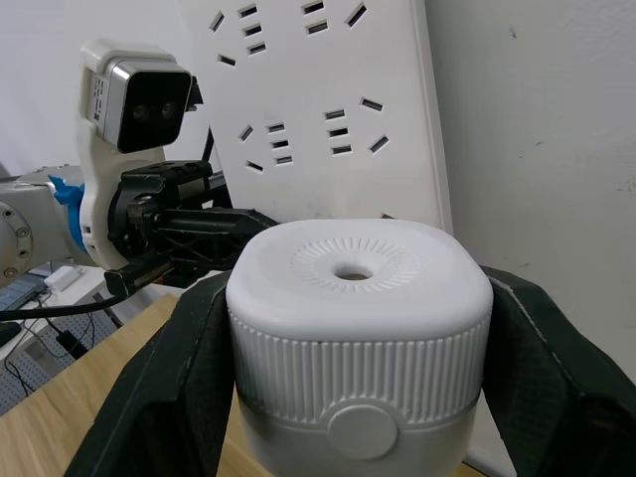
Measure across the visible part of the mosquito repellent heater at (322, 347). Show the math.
Actual size ≈ 4.8 cm
Endpoints: (234, 347), (485, 347)
Size in the image = 485 - 234 = 251 px
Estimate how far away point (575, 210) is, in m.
0.166
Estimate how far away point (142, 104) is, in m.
0.178
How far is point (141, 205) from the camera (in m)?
0.182
